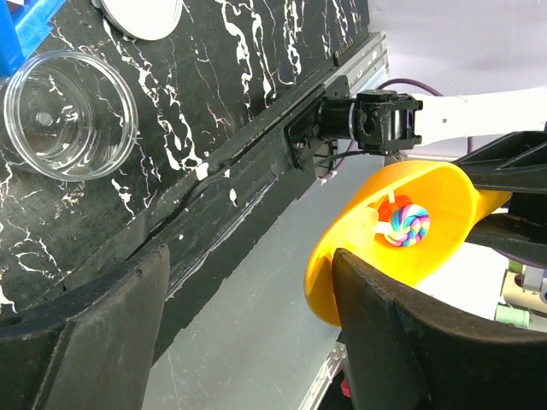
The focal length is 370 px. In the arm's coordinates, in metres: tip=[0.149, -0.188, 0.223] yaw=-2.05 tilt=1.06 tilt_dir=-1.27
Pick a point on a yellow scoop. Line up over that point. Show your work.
Yellow scoop: at (445, 204)
Where the gripper would land: (29, 194)
Error right in the image ≈ 0.098 m
Error up in the image ≈ 0.010 m (measured parallel to the ground, though from here the point appears below the landing spot)
Image right, in the arm's axes = (cos(yaw), sin(yaw)) = (cos(-2.05), sin(-2.05)) = (-0.461, -0.887)
Image up, in the arm's axes = (-sin(yaw), cos(yaw)) = (0.887, -0.461)
Move = error right × image right + error up × image up = 0.098 × (-0.461, -0.887) + 0.010 × (0.887, -0.461) = (-0.036, -0.092) m
Target = tip + move = (0.149, -0.188) + (-0.036, -0.092) = (0.113, -0.280) m
Distance to move = √((-0.036)² + (-0.092)²) = 0.099 m
Lined up to begin with (within 0.02 m)? 0.099 ≥ 0.02, so no
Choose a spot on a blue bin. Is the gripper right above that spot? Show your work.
Blue bin: at (8, 33)
Where the gripper would land: (29, 194)
Error right in the image ≈ -0.034 m
Error up in the image ≈ 0.093 m
Image right, in the arm's axes = (cos(yaw), sin(yaw)) = (cos(-2.05), sin(-2.05)) = (-0.461, -0.887)
Image up, in the arm's axes = (-sin(yaw), cos(yaw)) = (0.887, -0.461)
Move = error right × image right + error up × image up = -0.034 × (-0.461, -0.887) + 0.093 × (0.887, -0.461) = (0.098, -0.013) m
Target = tip + move = (0.149, -0.188) + (0.098, -0.013) = (0.247, -0.201) m
Distance to move = √(0.098² + (-0.013)²) = 0.099 m
Lined up (within 0.02 m)? 0.099 ≥ 0.02, so no
